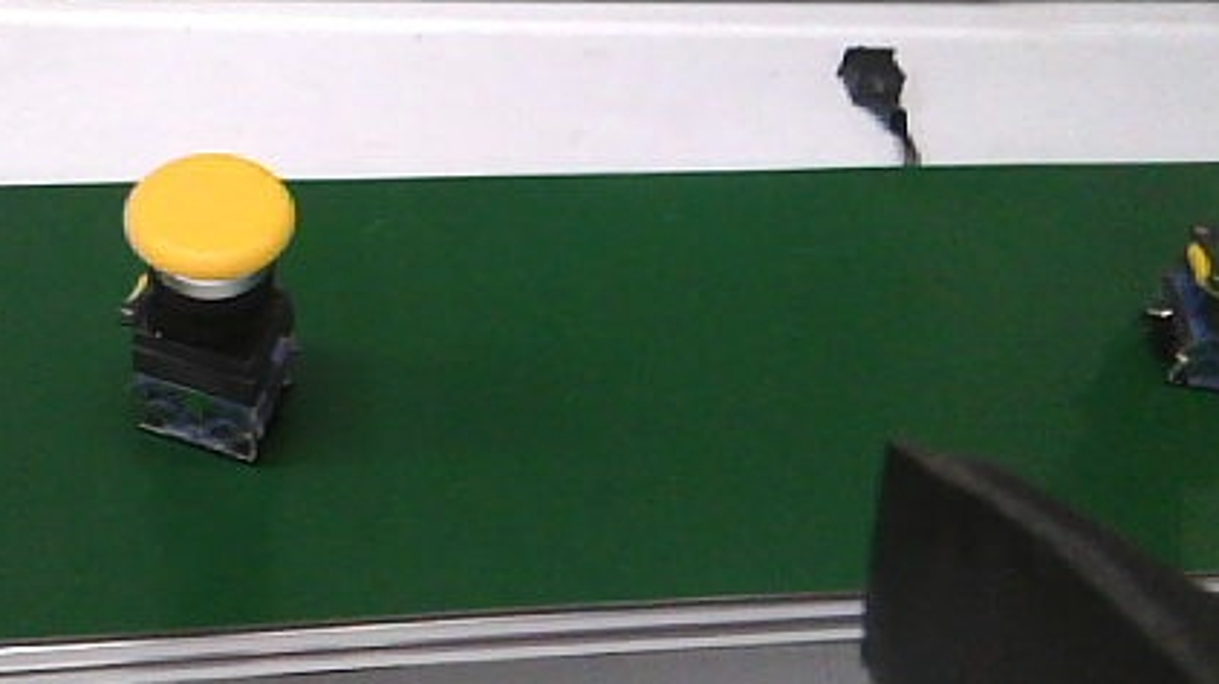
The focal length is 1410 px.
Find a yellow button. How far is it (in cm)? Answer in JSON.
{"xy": [209, 217], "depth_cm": 31.2}
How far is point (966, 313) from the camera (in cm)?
41.4
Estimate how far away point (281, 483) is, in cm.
35.5
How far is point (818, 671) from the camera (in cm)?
41.0
